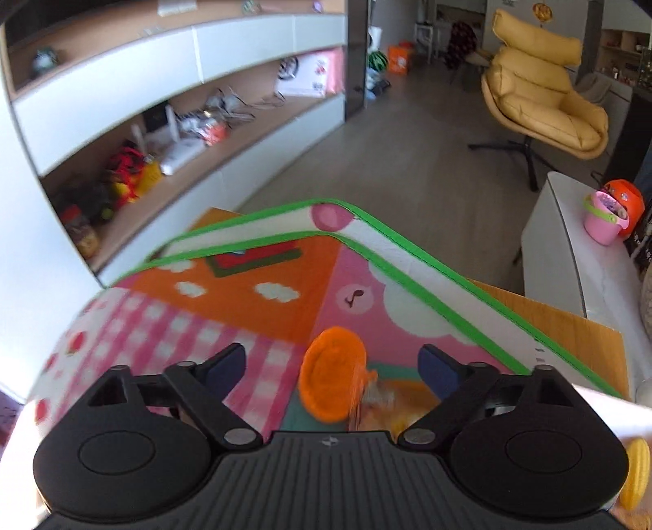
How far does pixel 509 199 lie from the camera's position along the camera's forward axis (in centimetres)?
127.3

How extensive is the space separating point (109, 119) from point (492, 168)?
5.749 feet

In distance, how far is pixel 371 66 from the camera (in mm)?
1891

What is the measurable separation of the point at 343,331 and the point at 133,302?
19.5 centimetres

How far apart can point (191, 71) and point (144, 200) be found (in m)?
0.430

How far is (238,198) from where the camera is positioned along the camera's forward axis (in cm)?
115.3

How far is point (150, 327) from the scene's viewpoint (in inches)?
8.84

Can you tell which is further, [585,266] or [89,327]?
[585,266]

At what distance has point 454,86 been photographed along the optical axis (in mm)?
2792

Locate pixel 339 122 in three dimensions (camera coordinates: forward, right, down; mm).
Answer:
(1752, 61, -965)

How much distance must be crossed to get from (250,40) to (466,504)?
1229 mm

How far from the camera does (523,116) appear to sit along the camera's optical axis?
1059mm

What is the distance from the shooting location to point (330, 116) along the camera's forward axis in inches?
63.25

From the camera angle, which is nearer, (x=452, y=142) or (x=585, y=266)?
(x=585, y=266)

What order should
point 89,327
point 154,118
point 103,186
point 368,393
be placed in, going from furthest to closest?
point 154,118
point 103,186
point 89,327
point 368,393

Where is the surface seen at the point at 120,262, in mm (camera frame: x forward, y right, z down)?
(723, -602, -37)

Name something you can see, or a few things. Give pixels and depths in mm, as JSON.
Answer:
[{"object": "orange cup", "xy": [332, 375], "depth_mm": 182}]

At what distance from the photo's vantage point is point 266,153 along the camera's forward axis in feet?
3.962
